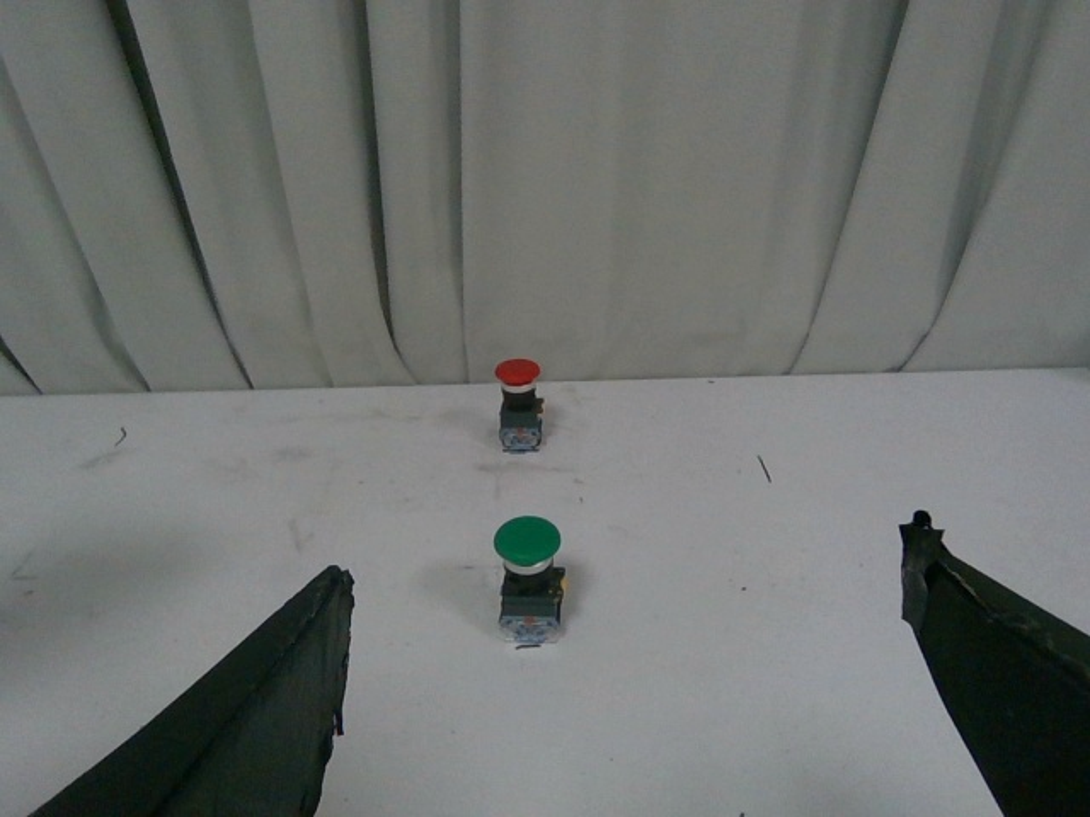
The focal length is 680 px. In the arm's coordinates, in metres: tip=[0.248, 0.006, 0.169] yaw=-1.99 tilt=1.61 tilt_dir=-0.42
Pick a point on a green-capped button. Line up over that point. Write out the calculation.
Green-capped button: pixel (528, 576)
Where the gripper would land: below the image
Gap right in the image ≈ -0.025 m
Gap up in the image ≈ 0.223 m
Image right, in the arm's axes = (cos(yaw), sin(yaw)) = (cos(-1.99), sin(-1.99)) = (-0.407, -0.913)
Image up, in the arm's axes = (-sin(yaw), cos(yaw)) = (0.913, -0.407)
Move = gap right × image right + gap up × image up = -0.025 × (-0.407, -0.913) + 0.223 × (0.913, -0.407) = (0.214, -0.068) m
New position = tip + move = (0.248, 0.006) + (0.214, -0.068) = (0.462, -0.062) m
Distance to move = √(0.214² + (-0.068)²) = 0.225 m
Lined up already (within 0.02 m)? 0.225 ≥ 0.02, so no
